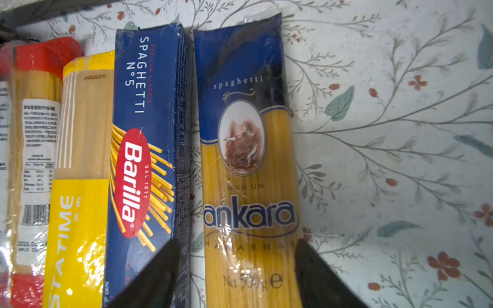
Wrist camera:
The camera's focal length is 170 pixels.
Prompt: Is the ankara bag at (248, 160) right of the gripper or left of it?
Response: Right, I think.

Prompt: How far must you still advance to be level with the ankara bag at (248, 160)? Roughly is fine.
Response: Around 6 centimeters forward.

